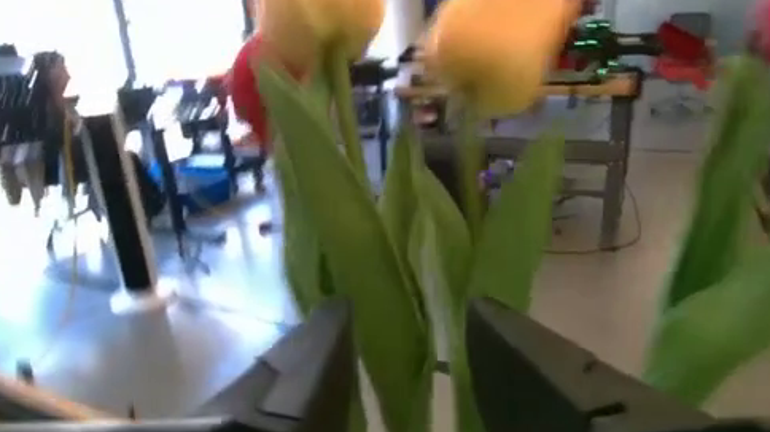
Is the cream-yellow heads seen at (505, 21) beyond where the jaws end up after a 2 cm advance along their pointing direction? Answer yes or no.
Yes.
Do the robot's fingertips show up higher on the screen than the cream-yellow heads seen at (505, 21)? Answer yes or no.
No.
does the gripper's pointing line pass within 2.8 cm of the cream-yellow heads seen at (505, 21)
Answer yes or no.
No.
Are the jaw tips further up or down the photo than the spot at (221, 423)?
Up.
